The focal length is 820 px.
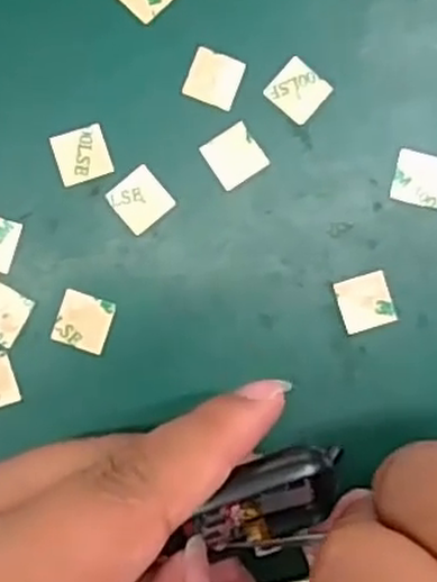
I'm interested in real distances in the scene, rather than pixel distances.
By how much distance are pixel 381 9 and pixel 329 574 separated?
16.7cm

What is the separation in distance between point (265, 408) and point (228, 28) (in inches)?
4.60

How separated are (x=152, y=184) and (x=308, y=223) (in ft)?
0.15

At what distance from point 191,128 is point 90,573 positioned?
13.2cm

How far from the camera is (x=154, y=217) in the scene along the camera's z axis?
0.786 feet

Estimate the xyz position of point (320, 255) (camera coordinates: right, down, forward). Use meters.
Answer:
(0.030, -0.011, 0.246)

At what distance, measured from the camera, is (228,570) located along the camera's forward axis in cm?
21.7

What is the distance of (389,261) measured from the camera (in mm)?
249

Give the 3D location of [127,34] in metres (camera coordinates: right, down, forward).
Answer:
(-0.027, -0.077, 0.240)

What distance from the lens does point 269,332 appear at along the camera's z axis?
0.24 meters

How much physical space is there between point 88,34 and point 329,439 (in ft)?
0.45

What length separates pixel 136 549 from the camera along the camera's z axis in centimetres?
16.8

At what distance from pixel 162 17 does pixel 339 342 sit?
11.0 cm

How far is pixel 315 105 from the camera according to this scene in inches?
9.74

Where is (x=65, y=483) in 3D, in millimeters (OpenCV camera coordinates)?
(-33, 41, 176)

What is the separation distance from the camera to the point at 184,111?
0.24 m

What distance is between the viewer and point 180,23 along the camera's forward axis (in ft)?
0.80

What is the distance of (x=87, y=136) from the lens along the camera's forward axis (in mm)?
238
